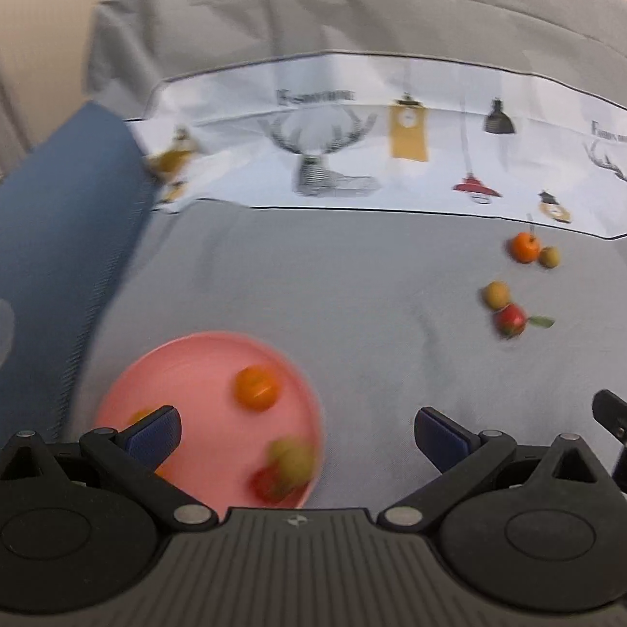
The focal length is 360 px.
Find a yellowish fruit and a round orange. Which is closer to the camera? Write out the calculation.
Yellowish fruit: at (496, 293), depth ≈ 34.7 cm
Round orange: at (257, 384), depth ≈ 29.3 cm
Comparison: 29.3 < 34.7
Closer to the camera: round orange
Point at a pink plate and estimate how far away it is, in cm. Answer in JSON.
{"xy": [190, 374], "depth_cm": 32.2}
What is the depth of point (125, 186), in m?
0.42
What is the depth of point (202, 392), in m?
0.31
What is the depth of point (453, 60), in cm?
43.1
